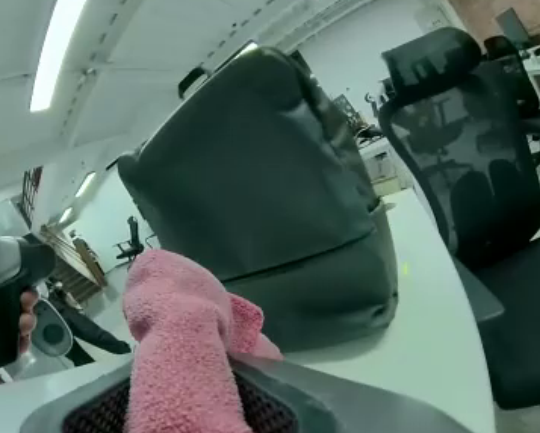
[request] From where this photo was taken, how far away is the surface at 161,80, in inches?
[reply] ~123.9 in
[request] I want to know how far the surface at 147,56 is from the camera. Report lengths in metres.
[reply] ~2.394 m
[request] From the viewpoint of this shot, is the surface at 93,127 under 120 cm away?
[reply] no
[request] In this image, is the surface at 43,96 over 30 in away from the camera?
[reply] yes
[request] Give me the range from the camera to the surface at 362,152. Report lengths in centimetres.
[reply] ~175.9 cm
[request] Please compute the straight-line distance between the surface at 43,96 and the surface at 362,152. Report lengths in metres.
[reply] ~2.609 m
